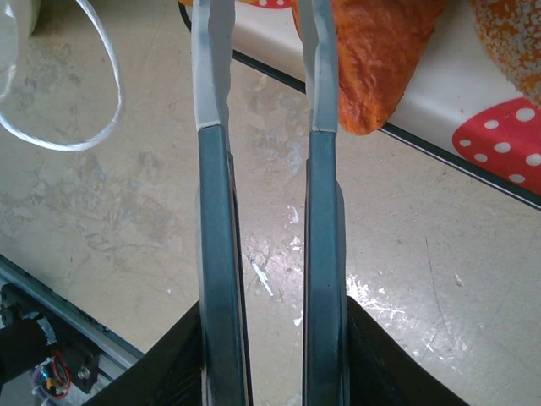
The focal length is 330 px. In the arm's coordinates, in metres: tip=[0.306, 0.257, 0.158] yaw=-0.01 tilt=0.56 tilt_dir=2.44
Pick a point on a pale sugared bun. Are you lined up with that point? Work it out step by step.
Pale sugared bun: at (508, 24)
Spot straight below the gripper: (275, 314)
Gap right in the image: about 0.064 m
Gap up in the image: about 0.100 m
Image right, in the arm's axes = (cos(yaw), sin(yaw)) = (cos(-0.01), sin(-0.01)) = (1.000, -0.010)
Image up, in the arm's axes = (-sin(yaw), cos(yaw)) = (0.010, 1.000)
Move = gap right * image right + gap up * image up = 0.064 * (1.000, -0.010) + 0.100 * (0.010, 1.000) = (0.065, 0.099) m
Target = tip + move = (0.306, 0.257) + (0.065, 0.099) = (0.371, 0.356) m
Length of the move = sqrt(0.065^2 + 0.099^2) = 0.118 m
Lined up (within 0.02 m)? 0.118 >= 0.02, so no
